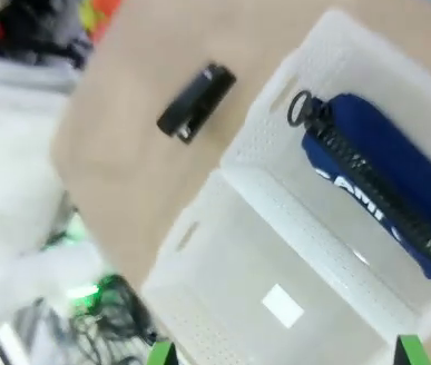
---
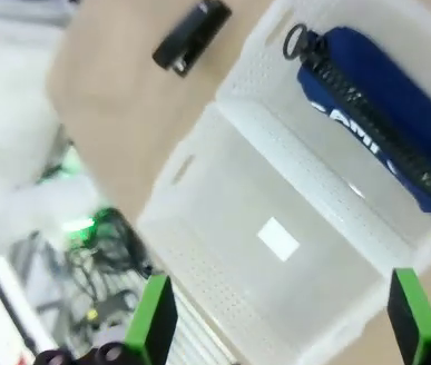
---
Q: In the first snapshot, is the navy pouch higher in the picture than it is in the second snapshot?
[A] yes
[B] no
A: B
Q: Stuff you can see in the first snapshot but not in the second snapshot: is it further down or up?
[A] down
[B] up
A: B
